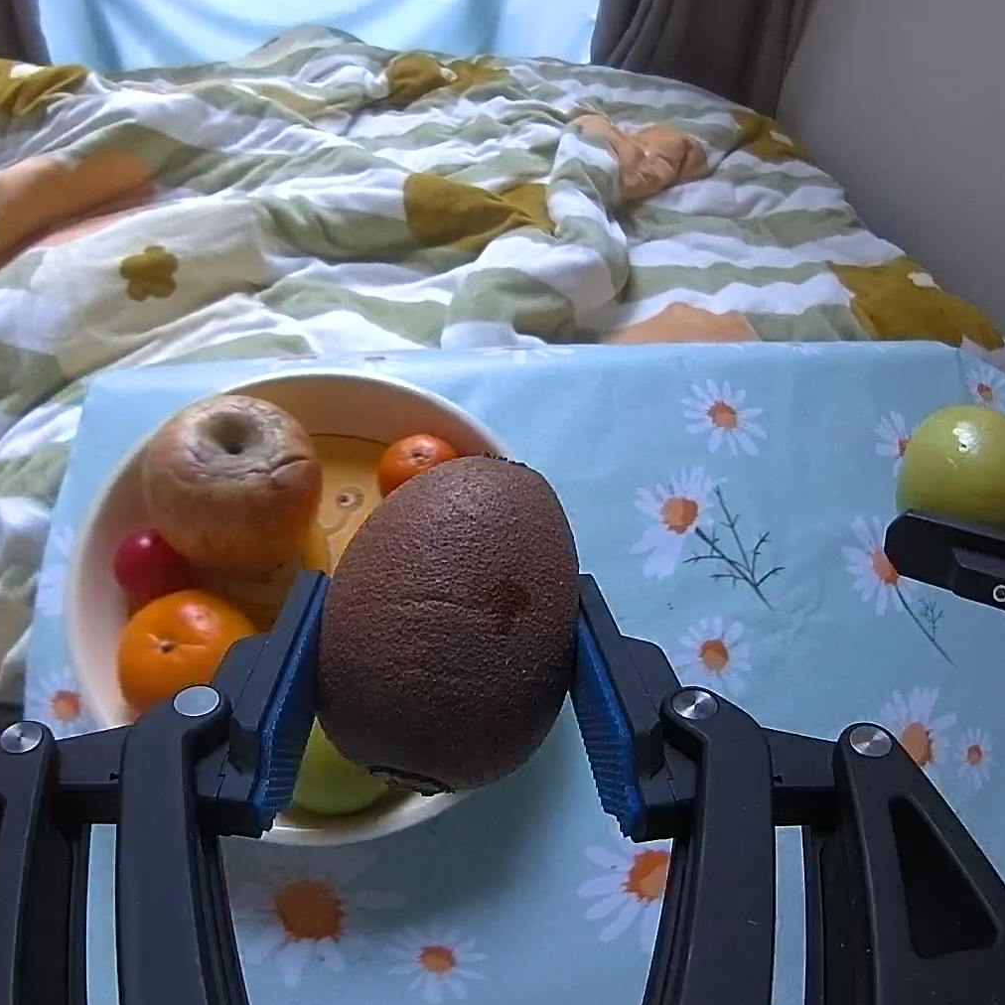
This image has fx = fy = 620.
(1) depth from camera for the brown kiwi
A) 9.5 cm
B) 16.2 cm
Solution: A
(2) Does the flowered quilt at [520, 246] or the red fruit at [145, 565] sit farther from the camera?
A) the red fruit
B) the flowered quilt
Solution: B
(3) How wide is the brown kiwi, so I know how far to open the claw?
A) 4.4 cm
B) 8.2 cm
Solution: A
